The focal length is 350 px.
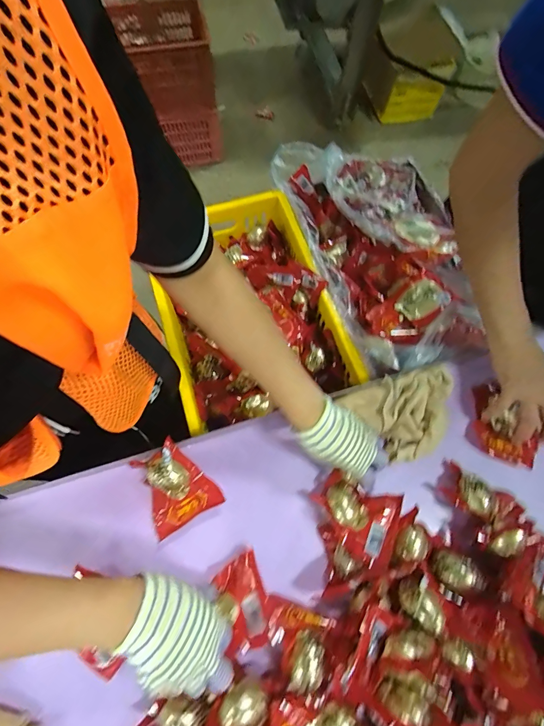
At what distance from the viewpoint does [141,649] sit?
314 mm

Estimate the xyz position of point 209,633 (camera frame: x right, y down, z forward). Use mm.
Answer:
(-61, 264, 339)

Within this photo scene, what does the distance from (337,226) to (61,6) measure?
0.595 metres

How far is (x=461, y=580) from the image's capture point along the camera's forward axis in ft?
1.401

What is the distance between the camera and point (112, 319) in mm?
224

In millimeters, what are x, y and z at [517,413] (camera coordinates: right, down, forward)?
(352, 72, 496)

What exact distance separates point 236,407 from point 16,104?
514 mm

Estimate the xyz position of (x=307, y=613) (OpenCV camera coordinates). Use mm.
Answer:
(43, 303, 421)

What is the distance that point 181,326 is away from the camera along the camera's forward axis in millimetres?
665

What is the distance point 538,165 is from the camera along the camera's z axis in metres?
0.414

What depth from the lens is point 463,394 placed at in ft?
1.832

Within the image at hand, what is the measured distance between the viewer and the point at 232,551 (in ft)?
1.519

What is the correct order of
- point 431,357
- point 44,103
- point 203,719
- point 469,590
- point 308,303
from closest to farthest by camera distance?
1. point 44,103
2. point 203,719
3. point 469,590
4. point 431,357
5. point 308,303

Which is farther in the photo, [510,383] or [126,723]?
[510,383]

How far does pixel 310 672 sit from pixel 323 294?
0.532 metres

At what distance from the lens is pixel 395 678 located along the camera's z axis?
365 mm

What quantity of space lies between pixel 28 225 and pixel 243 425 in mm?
392

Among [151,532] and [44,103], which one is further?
[151,532]

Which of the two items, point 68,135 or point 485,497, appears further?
point 485,497

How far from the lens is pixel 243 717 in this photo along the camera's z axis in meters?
0.371

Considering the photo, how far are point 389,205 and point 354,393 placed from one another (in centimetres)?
41.6

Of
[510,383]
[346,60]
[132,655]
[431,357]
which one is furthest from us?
[346,60]

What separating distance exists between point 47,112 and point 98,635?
0.369m
